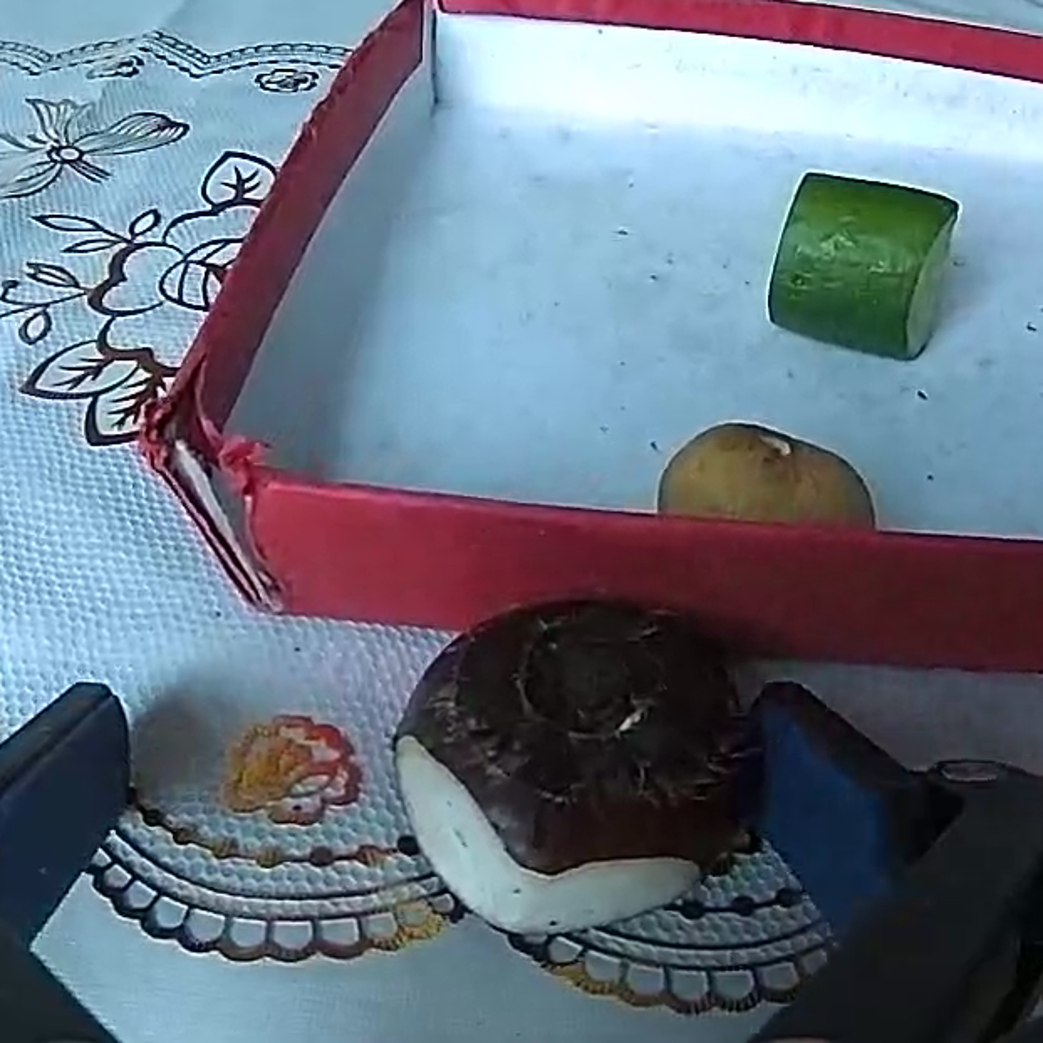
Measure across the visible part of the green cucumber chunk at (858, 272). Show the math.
Physical span ≈ 3.2 cm
Edges: (844, 346), (877, 183)
Span in pixels = √((877 − 844)² + (346 − 183)²) = 166 px
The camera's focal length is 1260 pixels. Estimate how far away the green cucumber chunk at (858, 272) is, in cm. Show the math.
Depth = focal length × physical span ÷ span in pixels = 1260 × 3.2 ÷ 166 = 24.3 cm
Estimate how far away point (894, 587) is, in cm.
15.9
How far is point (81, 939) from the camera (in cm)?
14.0
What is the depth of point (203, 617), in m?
0.184
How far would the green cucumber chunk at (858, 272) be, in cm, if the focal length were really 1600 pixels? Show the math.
Depth = focal length × physical span ÷ span in pixels = 1600 × 3.2 ÷ 166 = 30.8 cm
